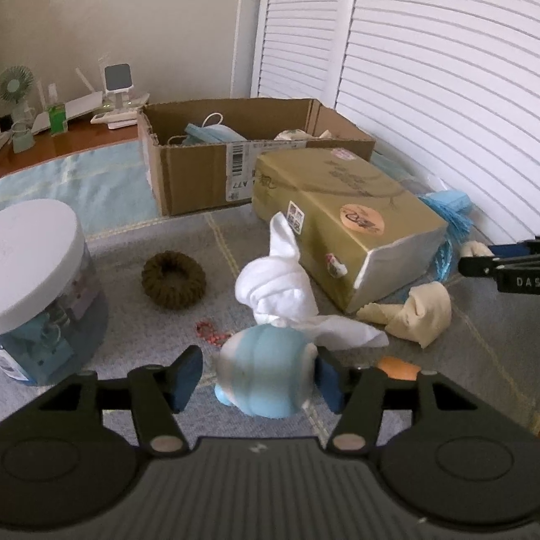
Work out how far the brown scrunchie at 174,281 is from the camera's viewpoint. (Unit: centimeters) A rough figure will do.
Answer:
The depth is 20 cm.
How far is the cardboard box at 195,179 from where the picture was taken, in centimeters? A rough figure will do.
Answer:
Approximately 24 cm.
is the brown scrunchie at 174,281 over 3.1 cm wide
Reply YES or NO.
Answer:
YES
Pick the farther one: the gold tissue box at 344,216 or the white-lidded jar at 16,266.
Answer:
The gold tissue box sits farther back.
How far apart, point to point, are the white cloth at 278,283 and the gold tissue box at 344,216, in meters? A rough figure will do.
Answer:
Close to 0.06 m.
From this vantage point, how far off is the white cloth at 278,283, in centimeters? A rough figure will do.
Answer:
It's 16 cm away.
